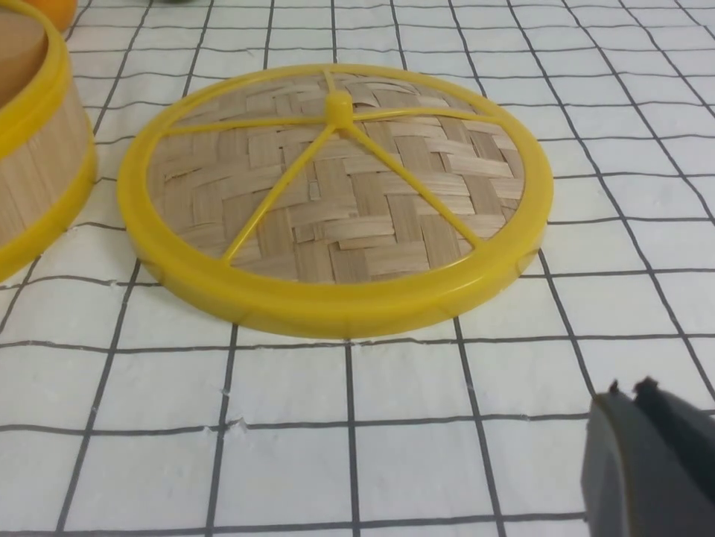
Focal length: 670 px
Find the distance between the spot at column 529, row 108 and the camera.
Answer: 43.7cm
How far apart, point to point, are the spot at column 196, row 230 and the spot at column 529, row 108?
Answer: 24.0cm
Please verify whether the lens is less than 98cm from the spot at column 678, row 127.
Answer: yes
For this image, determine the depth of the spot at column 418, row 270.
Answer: 29.2cm
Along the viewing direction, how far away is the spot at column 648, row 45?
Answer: 51.0cm
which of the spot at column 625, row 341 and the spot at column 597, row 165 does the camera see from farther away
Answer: the spot at column 597, row 165
